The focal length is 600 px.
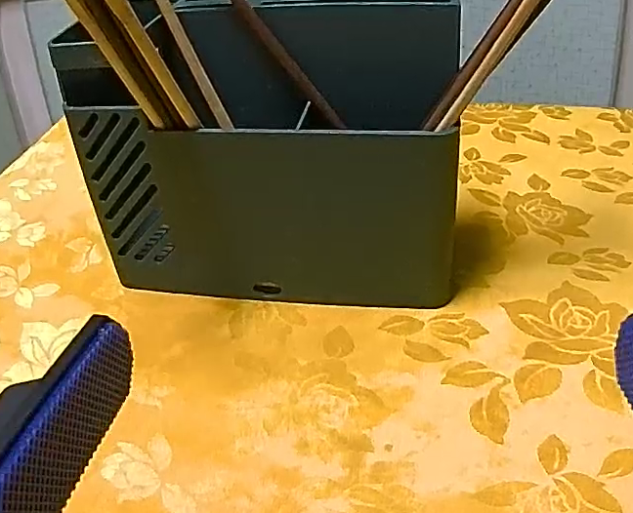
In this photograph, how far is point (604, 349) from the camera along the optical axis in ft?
0.981

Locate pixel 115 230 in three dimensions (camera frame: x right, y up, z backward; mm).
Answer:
(-121, 13, -349)

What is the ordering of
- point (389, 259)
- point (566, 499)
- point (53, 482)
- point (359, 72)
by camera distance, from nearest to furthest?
1. point (53, 482)
2. point (566, 499)
3. point (359, 72)
4. point (389, 259)

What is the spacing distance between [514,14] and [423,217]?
0.111 m

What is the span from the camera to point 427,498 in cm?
24.8

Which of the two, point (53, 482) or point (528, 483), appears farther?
point (528, 483)

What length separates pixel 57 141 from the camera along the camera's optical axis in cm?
55.7

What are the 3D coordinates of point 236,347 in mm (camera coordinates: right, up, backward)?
(-44, -51, -332)

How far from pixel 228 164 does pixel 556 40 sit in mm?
828

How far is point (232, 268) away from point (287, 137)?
0.320ft

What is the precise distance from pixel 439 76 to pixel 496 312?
137mm

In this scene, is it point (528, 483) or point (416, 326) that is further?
point (416, 326)

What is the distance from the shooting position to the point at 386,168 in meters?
0.286

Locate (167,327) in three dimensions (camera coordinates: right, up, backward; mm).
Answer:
(-88, -43, -348)

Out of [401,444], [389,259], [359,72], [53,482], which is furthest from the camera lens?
[389,259]

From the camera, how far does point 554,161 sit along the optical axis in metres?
0.455

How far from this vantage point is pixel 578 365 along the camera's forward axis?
0.293 meters

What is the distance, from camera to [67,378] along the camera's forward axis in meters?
0.089

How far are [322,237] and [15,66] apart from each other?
3.495 ft

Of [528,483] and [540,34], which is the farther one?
[540,34]

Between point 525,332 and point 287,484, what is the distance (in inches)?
6.02

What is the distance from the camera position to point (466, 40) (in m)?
0.942

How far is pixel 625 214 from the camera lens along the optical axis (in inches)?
15.34
